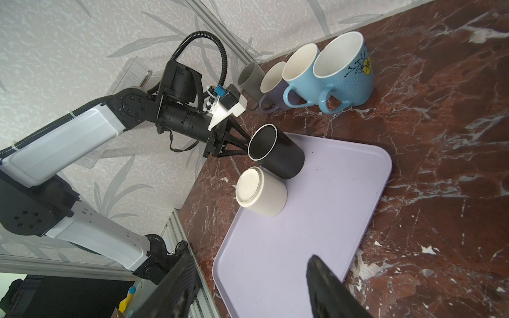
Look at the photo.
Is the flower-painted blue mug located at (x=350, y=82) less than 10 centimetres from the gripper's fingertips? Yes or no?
No
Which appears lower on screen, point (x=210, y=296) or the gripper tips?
Point (x=210, y=296)
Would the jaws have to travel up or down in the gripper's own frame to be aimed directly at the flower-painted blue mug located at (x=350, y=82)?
Up
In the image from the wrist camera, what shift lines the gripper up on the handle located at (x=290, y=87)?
Right by 9.6 centimetres, up by 4.5 centimetres
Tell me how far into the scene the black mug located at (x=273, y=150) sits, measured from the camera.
33.8 centimetres
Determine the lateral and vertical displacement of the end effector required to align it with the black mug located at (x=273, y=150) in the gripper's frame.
Right by 5.1 centimetres, down by 4.9 centimetres
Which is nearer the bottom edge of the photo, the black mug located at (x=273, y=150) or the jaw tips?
The jaw tips
